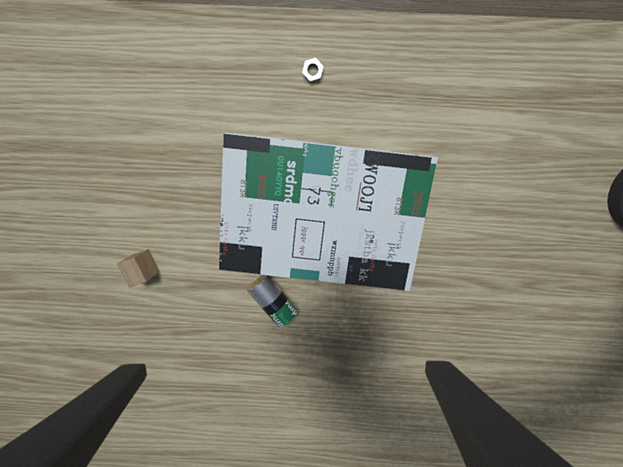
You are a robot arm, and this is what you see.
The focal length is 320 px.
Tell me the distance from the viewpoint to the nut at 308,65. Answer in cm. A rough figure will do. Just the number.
34
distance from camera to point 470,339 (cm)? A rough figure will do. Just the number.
43
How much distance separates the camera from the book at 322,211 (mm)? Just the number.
360
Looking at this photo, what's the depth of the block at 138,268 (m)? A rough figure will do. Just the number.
0.37
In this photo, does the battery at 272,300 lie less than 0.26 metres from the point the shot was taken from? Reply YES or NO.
NO.
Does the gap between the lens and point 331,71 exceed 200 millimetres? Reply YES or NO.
YES.
